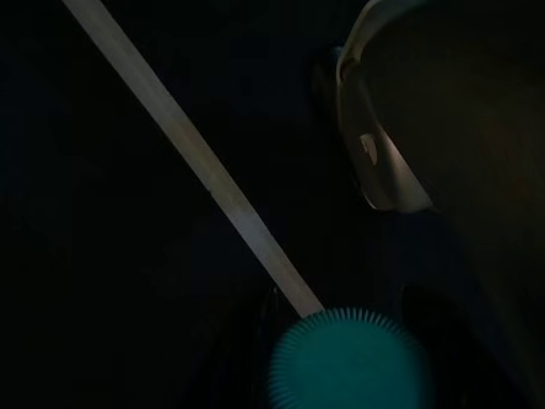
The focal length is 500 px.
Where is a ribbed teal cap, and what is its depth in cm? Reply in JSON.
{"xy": [350, 376], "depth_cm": 8.0}
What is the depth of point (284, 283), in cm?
56.2
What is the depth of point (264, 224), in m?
0.550
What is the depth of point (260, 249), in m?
0.551
